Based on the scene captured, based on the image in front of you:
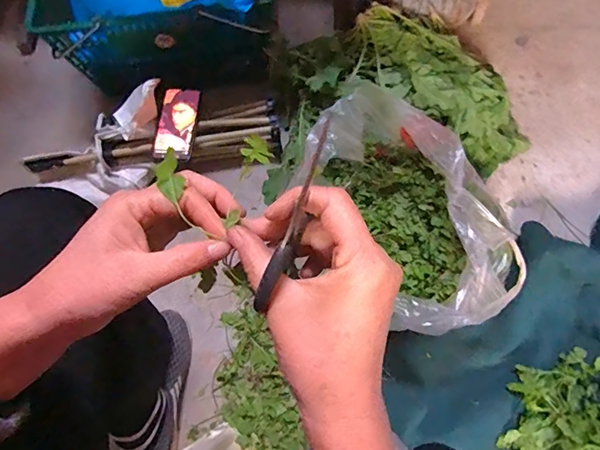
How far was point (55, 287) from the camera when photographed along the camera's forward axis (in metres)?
0.25

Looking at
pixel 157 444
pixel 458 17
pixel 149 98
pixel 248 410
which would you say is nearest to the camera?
pixel 157 444

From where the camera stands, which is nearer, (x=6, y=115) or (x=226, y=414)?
(x=226, y=414)

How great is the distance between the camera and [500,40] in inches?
40.03

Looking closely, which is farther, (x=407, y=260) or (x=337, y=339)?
(x=407, y=260)

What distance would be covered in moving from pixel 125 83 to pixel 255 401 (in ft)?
2.29

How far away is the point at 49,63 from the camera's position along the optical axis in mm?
1051

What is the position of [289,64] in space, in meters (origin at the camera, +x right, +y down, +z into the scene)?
(-0.022, -0.337, 0.909)

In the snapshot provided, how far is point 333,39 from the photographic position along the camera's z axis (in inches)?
33.70

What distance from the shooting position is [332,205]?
0.743 ft

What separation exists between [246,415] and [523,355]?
0.48m

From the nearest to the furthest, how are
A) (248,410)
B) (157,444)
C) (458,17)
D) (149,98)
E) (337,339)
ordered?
1. (337,339)
2. (157,444)
3. (248,410)
4. (149,98)
5. (458,17)

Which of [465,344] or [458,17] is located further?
[458,17]

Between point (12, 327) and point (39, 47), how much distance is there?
1.05 m

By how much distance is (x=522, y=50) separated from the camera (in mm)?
1004

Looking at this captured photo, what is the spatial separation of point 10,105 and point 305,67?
715 mm

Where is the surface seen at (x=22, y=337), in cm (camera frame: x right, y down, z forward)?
(-16.0, 6.5, 25.4)

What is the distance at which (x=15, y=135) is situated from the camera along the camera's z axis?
1023 millimetres

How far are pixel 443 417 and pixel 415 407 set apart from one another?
4.6 cm

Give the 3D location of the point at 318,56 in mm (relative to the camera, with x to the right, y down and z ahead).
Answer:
(38, -340, 875)

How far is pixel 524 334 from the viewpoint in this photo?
74.2 centimetres

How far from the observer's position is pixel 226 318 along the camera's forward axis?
81.6 centimetres

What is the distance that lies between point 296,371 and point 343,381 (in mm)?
24
